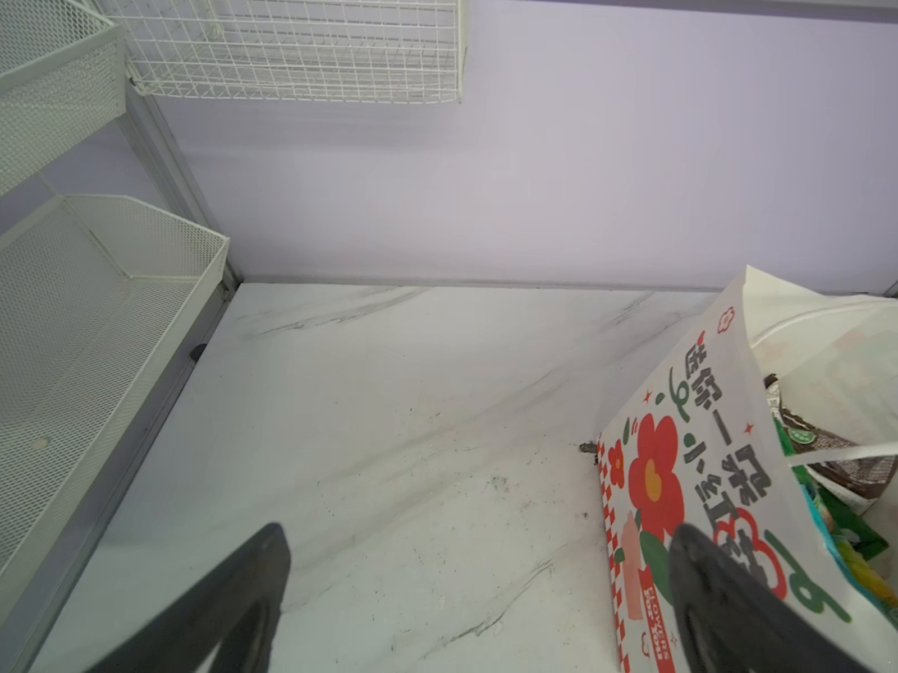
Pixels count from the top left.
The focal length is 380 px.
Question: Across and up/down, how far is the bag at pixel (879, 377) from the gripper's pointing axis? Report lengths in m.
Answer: right by 0.293 m, then down by 0.065 m

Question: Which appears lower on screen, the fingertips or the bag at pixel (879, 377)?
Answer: the fingertips

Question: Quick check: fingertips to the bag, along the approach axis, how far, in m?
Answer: 0.168 m

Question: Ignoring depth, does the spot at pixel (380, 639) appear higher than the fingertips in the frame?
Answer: no

